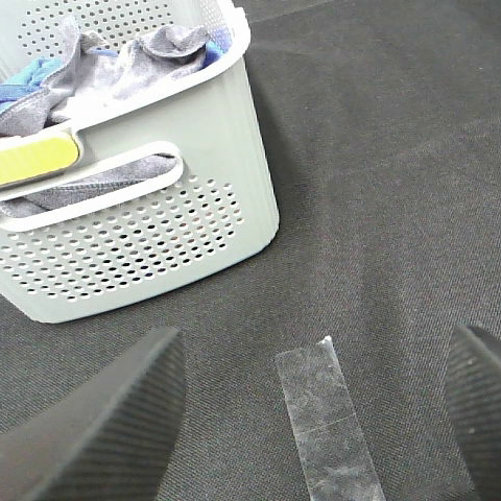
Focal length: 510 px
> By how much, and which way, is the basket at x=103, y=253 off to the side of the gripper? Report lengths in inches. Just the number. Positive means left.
5.9
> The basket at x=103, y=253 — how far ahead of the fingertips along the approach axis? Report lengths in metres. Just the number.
0.247
